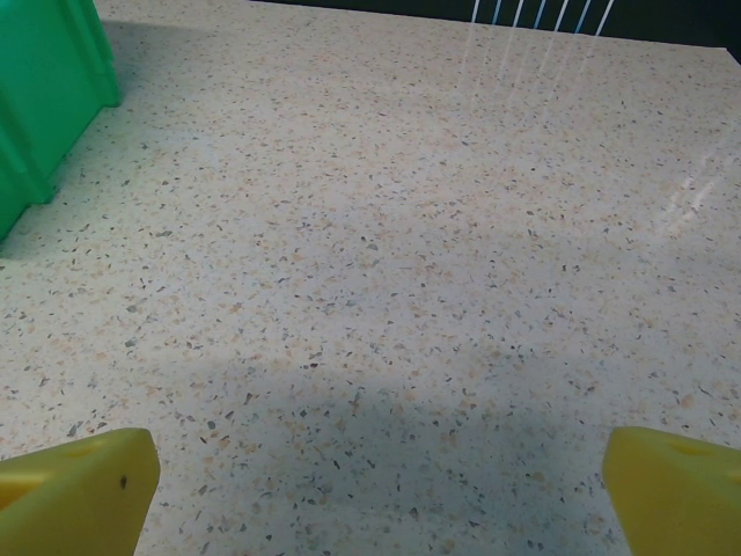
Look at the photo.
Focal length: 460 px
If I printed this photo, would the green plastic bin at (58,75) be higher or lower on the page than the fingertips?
higher
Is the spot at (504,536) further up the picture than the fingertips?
no
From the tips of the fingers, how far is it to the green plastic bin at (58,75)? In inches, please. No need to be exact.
10 in
